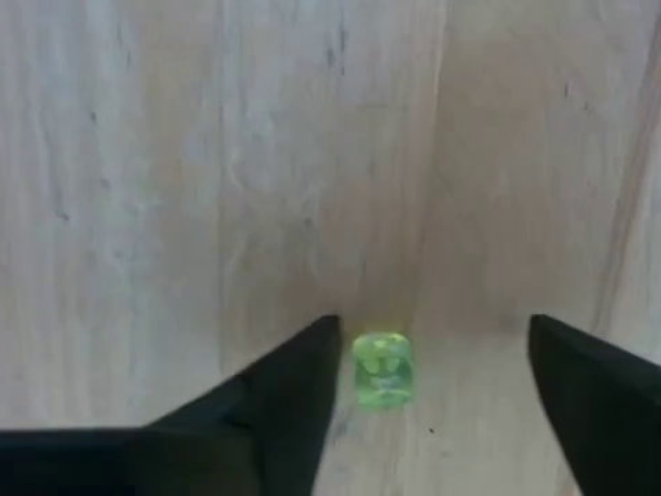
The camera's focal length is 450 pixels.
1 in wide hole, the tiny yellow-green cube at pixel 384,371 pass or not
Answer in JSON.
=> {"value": true}
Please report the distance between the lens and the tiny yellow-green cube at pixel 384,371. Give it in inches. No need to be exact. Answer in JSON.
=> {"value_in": 4}
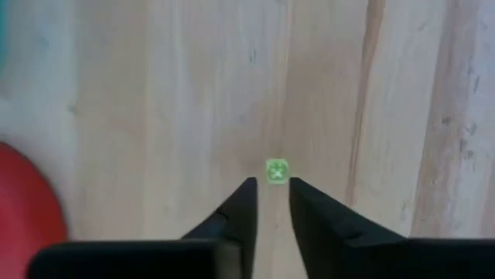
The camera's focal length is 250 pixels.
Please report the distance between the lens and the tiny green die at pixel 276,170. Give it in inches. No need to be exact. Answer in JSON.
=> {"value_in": 7}
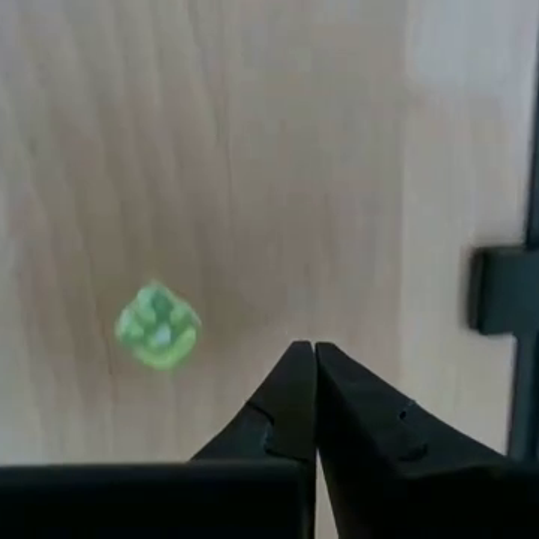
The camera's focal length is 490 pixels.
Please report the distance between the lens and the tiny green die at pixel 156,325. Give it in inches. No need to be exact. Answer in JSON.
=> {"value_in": 4}
